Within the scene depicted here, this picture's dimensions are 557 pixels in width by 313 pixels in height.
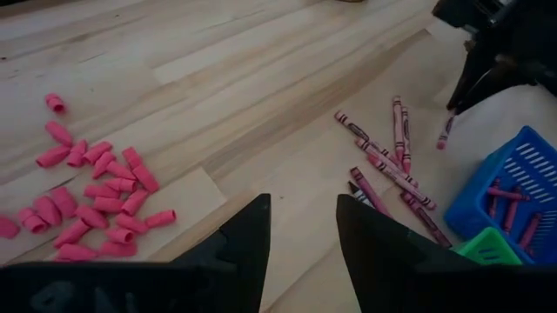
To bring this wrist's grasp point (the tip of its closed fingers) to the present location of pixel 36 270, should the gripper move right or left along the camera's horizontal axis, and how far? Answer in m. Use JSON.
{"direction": "left", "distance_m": 0.040}

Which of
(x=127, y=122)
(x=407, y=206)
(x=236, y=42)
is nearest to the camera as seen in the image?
(x=127, y=122)

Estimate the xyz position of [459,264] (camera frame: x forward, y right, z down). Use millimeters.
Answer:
(57, 37, 22)

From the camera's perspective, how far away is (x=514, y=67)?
286 mm

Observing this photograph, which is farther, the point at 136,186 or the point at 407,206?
the point at 407,206

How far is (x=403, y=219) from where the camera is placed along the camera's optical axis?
0.970ft

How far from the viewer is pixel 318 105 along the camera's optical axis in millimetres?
329

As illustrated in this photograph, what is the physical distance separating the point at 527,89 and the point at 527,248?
28.3 cm

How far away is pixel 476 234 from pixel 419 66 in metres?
0.244

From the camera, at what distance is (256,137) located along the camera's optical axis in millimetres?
291

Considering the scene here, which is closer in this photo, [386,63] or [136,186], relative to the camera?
[136,186]

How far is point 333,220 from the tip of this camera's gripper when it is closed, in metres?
0.176

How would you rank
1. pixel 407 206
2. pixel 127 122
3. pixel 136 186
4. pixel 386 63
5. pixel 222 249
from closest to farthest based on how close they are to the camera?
1. pixel 222 249
2. pixel 136 186
3. pixel 127 122
4. pixel 407 206
5. pixel 386 63

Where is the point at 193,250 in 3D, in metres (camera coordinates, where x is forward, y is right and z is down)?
(0.063, -0.020, 0.021)

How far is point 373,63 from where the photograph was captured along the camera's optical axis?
382 mm

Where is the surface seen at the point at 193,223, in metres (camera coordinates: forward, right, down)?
(0.242, -0.075, 0.055)

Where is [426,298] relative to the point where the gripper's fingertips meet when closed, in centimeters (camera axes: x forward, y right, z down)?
(-5.6, 1.8, 0.7)

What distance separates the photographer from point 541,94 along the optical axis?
453 millimetres

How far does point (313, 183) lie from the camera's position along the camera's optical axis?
0.286 m

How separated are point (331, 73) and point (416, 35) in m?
0.187

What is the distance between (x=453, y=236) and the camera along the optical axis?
0.301 m

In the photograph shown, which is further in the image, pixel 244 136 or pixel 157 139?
pixel 244 136

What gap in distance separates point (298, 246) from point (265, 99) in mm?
159

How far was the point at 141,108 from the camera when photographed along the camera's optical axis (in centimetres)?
27.3

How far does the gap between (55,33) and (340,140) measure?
12.43 inches

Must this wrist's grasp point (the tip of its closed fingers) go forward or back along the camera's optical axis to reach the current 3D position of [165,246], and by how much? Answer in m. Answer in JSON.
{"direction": "forward", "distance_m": 0.120}

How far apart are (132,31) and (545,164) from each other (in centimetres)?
49.1
